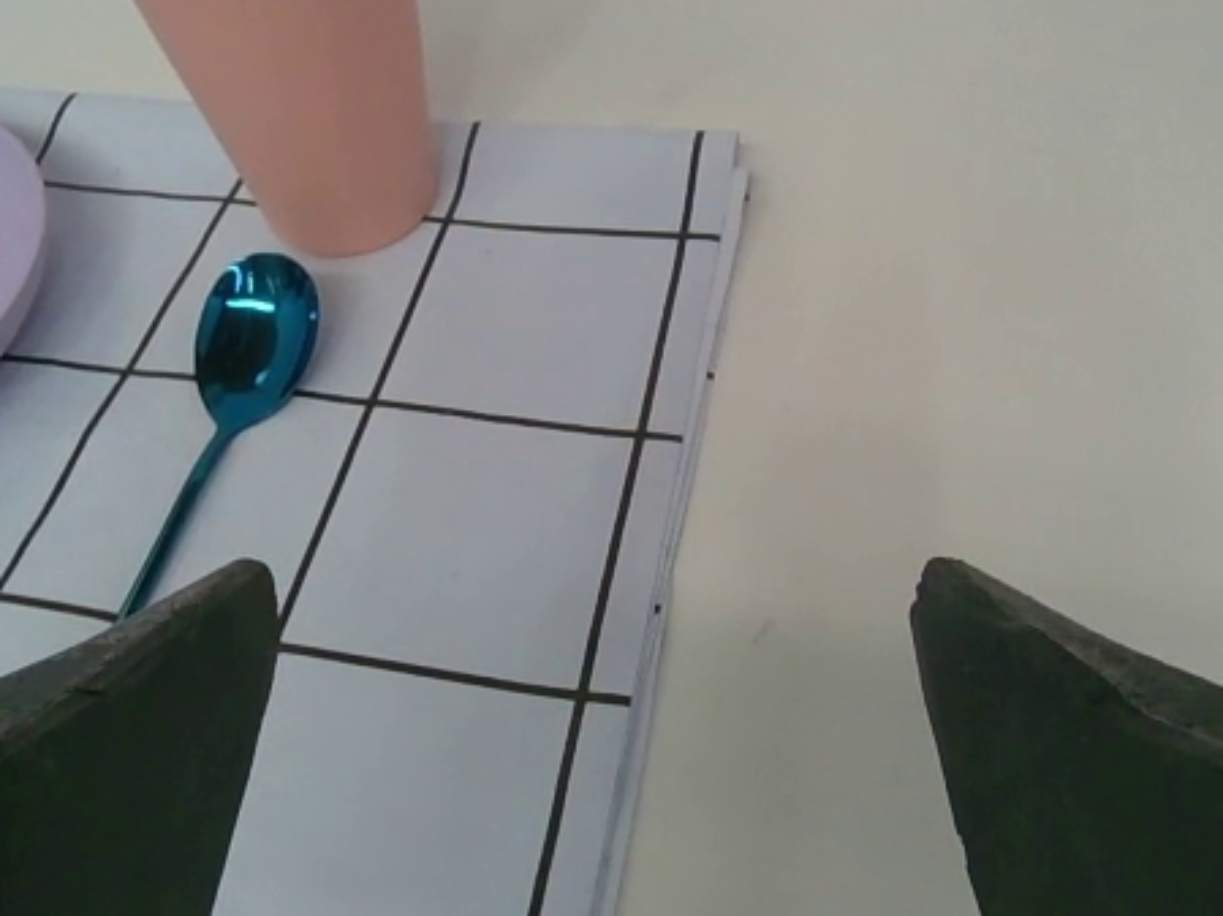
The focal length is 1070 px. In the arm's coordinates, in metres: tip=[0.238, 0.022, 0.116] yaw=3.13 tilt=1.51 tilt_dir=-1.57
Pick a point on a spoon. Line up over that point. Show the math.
Spoon: pixel (256, 335)
Going straight down, the gripper lands at: (639, 824)
Error right in the picture ≈ -0.110 m
Error up in the picture ≈ 0.139 m
Picture right, in the arm's axes = (cos(yaw), sin(yaw)) = (cos(3.13), sin(3.13)) = (-1.000, 0.012)
Picture up, in the arm's axes = (-sin(yaw), cos(yaw)) = (-0.012, -1.000)
Move = error right × picture right + error up × picture up = -0.110 × (-1.000, 0.012) + 0.139 × (-0.012, -1.000) = (0.108, -0.140) m
Target = tip + move = (0.238, 0.022) + (0.108, -0.140) = (0.346, -0.118) m
Length of the move = √(0.108² + (-0.140)²) = 0.177 m
Lined up before the move (within 0.02 m)? 0.177 ≥ 0.02, so no
